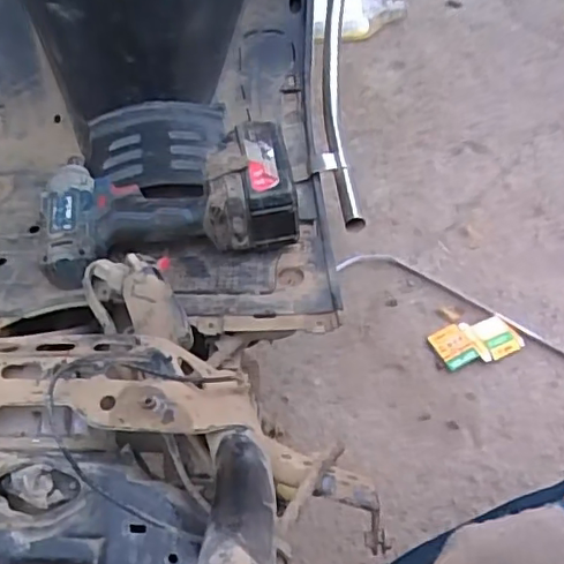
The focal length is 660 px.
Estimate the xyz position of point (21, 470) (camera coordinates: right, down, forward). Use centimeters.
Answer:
(-18.4, 13.3, 44.6)

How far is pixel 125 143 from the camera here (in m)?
0.688

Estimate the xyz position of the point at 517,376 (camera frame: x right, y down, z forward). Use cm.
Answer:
(30.7, 12.6, 90.1)

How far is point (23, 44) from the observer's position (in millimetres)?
741

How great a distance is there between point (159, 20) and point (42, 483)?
1.516ft

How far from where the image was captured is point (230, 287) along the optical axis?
0.607 meters

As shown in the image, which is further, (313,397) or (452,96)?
(452,96)

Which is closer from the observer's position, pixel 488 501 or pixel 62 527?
pixel 62 527

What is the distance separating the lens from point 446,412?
876 millimetres

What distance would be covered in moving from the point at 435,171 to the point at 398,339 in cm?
32.0

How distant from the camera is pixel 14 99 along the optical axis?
76.3cm

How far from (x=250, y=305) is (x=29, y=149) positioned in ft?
1.086

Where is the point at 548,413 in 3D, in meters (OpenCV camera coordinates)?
(0.337, 0.169, 0.874)

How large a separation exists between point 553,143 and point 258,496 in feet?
3.191

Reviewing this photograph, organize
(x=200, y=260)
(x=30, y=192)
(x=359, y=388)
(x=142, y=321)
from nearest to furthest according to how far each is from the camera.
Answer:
(x=142, y=321) → (x=200, y=260) → (x=30, y=192) → (x=359, y=388)

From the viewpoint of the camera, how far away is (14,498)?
1.467ft

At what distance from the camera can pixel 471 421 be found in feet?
2.853

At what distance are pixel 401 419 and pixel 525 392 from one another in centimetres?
16.5

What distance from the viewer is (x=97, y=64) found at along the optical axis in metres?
0.671

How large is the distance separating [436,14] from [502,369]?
0.782 metres

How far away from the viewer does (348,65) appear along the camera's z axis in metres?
1.250

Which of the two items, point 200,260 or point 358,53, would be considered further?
point 358,53

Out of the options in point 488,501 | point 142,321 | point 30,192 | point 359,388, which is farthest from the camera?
point 359,388
